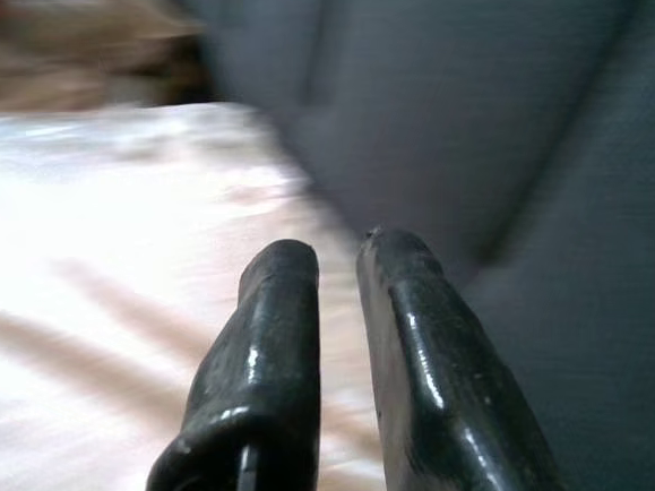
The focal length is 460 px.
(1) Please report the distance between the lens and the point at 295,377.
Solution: 2 inches from the camera.
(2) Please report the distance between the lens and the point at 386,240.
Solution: 4 inches from the camera.
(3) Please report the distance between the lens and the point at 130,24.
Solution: 31 inches from the camera.
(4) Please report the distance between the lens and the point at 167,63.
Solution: 33 inches from the camera.
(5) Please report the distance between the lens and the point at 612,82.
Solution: 9 inches from the camera.
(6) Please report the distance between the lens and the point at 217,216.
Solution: 19 inches from the camera.
